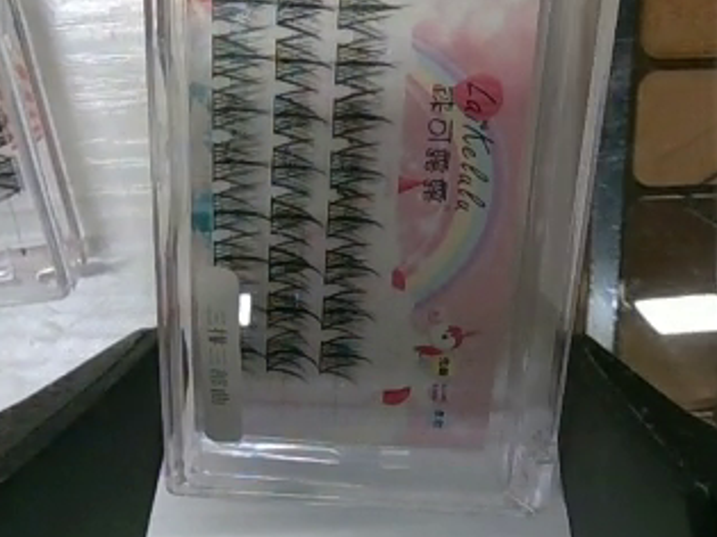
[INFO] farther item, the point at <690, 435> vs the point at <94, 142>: point at <94, 142>
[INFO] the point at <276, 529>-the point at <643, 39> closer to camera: point at <643, 39>
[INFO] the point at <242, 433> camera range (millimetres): 143
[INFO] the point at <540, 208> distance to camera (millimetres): 127
